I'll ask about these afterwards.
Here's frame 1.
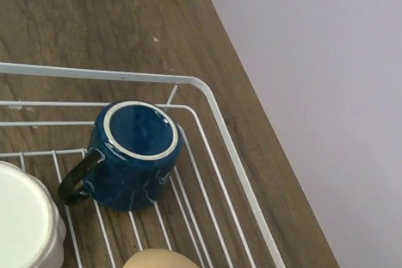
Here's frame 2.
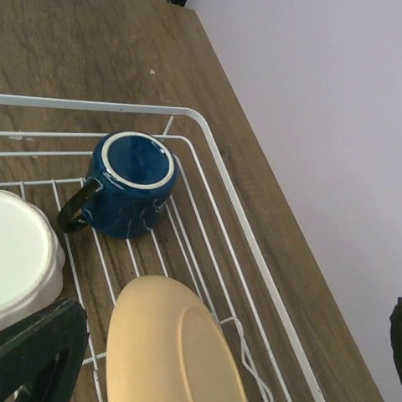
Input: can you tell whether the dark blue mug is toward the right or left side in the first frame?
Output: left
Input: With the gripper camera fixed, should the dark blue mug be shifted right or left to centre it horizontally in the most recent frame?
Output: right
